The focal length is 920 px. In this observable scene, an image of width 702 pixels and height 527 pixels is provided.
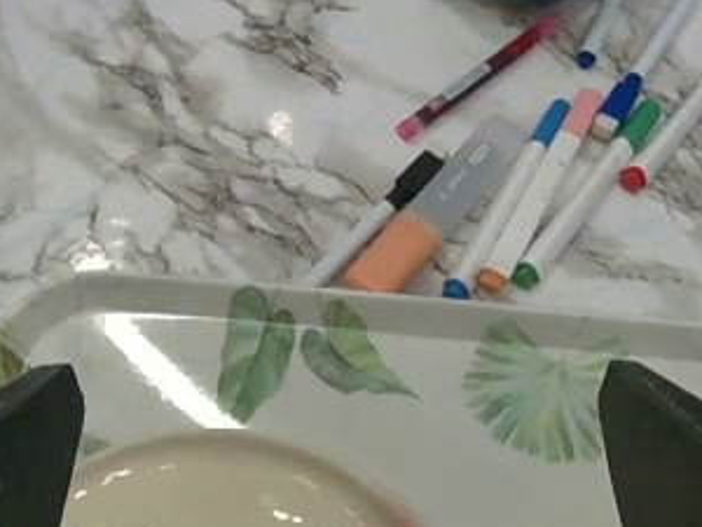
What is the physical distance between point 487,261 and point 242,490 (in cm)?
14.7

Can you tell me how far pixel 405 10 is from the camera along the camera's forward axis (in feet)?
1.633

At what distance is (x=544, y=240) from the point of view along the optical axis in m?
0.417

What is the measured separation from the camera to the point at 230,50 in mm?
488

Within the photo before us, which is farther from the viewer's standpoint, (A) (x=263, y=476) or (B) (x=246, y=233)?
(B) (x=246, y=233)

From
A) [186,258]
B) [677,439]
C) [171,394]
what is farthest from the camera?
[186,258]

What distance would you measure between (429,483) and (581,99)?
20.6cm

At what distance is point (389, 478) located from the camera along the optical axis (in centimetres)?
37.2

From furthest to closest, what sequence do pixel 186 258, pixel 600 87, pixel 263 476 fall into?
pixel 600 87 > pixel 186 258 > pixel 263 476

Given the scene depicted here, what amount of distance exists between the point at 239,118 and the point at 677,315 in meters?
0.232

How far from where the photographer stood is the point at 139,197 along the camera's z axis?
1.466ft

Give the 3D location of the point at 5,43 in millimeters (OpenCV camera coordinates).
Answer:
(-185, -118, 495)

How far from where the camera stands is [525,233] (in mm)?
418

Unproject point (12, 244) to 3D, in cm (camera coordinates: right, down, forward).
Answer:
(-16.0, -0.9, 43.7)

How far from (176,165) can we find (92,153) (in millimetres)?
43

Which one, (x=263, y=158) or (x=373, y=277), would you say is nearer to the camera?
(x=373, y=277)

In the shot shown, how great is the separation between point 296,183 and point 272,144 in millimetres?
27

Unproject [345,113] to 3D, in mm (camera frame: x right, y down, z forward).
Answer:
(-3, -76, 467)

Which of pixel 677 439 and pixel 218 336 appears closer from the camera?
pixel 677 439

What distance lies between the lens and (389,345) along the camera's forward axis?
0.400 meters

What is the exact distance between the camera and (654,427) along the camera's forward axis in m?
0.121

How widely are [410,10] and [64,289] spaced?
0.769ft

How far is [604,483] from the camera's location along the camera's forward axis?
36.7cm
